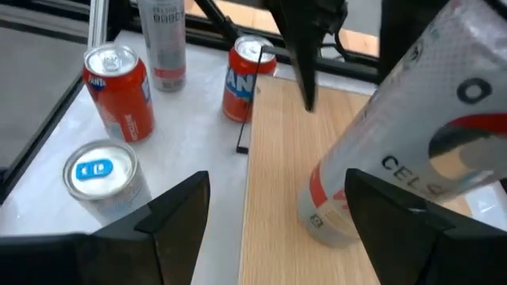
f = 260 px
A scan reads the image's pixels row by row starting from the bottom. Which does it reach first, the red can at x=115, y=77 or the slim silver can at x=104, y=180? the slim silver can
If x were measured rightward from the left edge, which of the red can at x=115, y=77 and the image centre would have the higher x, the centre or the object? the centre
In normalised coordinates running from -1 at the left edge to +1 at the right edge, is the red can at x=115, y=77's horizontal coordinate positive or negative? negative
